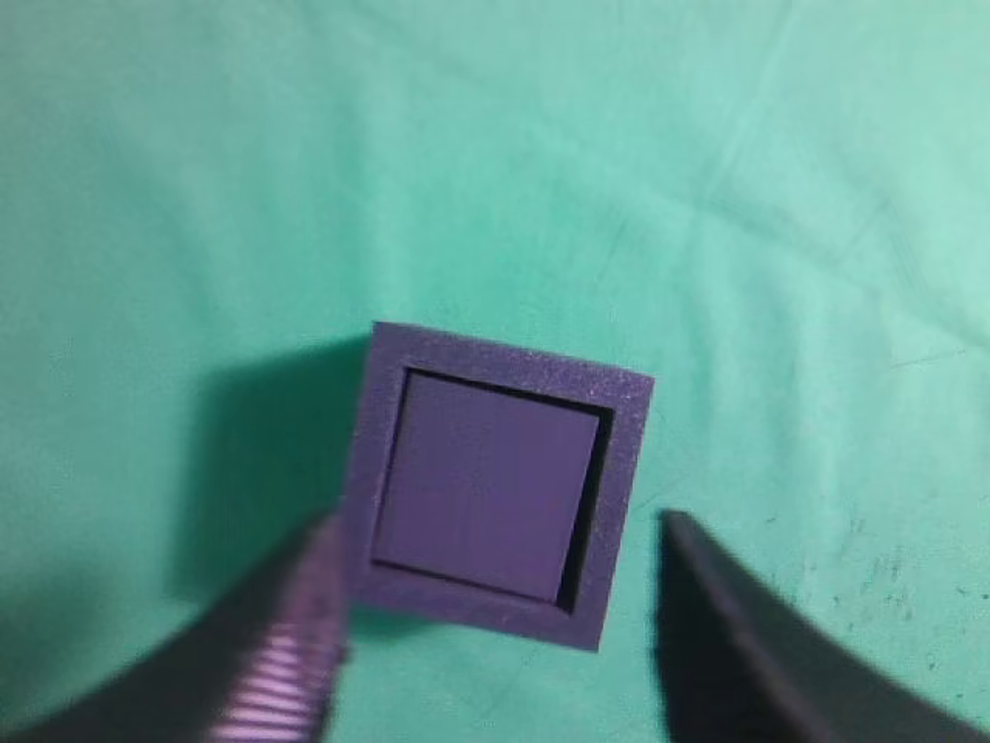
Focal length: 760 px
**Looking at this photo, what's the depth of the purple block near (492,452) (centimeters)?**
22.7 cm.

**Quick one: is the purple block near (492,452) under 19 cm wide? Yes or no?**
Yes.

